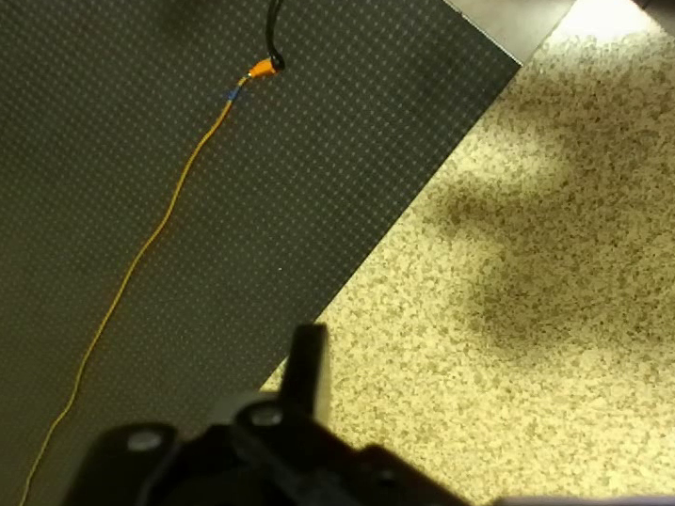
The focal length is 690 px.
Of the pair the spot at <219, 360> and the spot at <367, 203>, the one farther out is the spot at <219, 360>.
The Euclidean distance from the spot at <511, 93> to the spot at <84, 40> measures 1.4 m.
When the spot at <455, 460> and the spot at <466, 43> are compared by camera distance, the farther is the spot at <466, 43>.
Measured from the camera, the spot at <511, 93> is 0.6 m away.
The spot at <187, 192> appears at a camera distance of 1.7 m.
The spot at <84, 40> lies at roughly 1.7 m from the camera.
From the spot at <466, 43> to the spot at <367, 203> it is 0.4 m.
